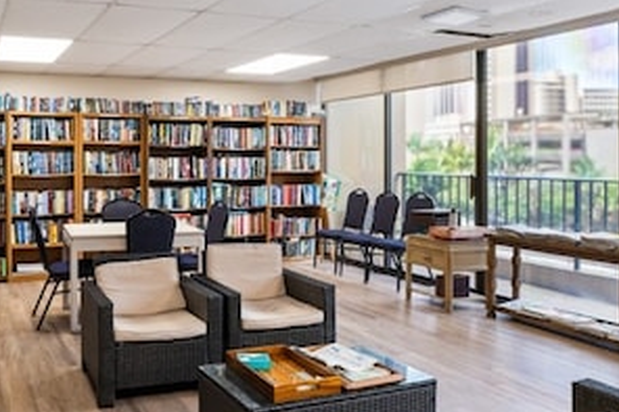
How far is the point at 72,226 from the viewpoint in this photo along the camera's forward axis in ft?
15.4

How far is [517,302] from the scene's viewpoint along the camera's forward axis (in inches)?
209

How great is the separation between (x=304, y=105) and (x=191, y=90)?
1481 millimetres

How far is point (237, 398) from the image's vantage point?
7.83 feet

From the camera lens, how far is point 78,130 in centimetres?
598

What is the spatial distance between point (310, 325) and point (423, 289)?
9.51 ft

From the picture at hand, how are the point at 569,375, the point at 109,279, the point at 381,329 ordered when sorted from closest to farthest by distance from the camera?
the point at 109,279, the point at 569,375, the point at 381,329

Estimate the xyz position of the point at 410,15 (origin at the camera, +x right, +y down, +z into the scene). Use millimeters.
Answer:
(704, -1417, 4506)

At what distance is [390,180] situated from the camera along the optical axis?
7.57m

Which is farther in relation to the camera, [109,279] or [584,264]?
[584,264]

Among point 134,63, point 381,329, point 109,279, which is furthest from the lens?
point 134,63

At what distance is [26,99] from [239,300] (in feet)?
12.8

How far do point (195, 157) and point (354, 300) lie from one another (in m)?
2.59

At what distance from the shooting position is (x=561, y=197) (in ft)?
19.9

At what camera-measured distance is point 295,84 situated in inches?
315

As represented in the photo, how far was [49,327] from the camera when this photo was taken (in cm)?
433

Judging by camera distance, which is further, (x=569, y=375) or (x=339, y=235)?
(x=339, y=235)

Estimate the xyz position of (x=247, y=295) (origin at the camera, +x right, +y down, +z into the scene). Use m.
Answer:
(-0.42, 0.56, 3.76)

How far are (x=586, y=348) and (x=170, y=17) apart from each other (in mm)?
3665

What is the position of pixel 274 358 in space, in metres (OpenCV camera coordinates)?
(-0.19, 0.70, 2.79)

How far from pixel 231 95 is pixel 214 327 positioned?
15.6 feet

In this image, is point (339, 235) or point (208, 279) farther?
point (339, 235)

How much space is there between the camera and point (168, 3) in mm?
3654
